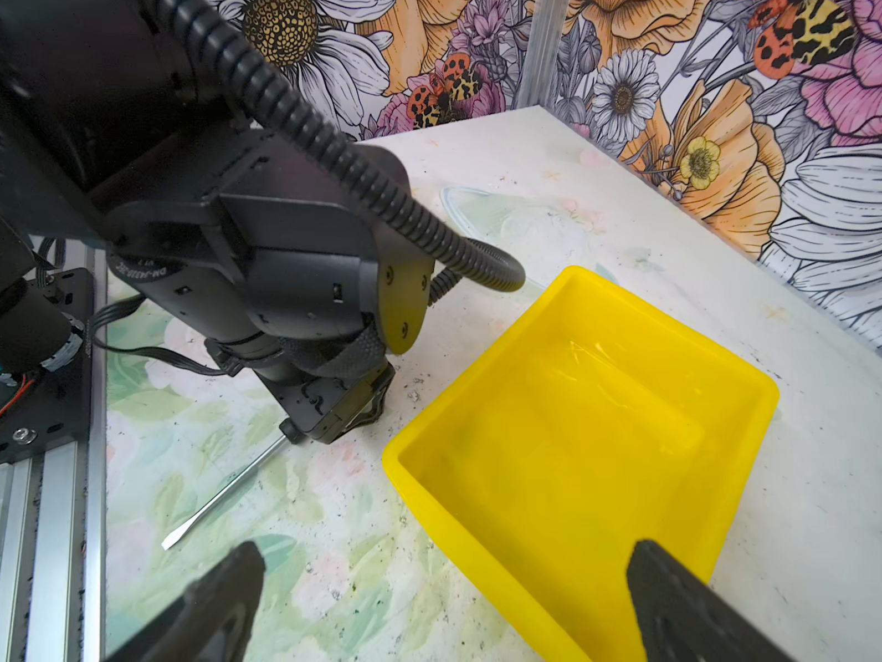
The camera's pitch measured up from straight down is 40 deg.
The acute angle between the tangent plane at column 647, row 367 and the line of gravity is 1 deg.
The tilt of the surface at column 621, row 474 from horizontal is 1 deg.
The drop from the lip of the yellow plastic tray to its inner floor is 7 cm.
